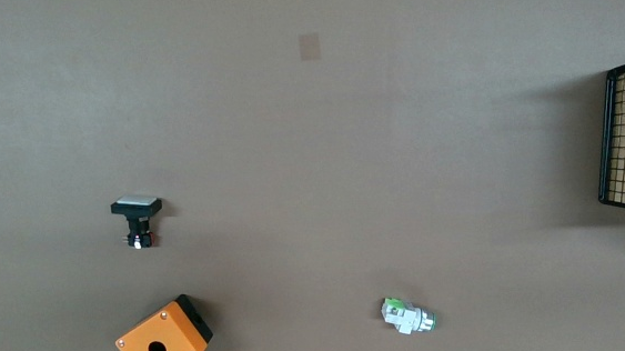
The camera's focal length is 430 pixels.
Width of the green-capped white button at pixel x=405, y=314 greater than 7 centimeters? no
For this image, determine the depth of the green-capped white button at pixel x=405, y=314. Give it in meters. approx. 0.531 meters
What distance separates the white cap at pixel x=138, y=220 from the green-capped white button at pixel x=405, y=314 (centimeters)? approx. 34.8 centimeters
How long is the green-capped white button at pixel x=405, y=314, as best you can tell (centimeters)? approx. 7.0 centimeters
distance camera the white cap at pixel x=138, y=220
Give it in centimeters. approx. 52.5 centimeters
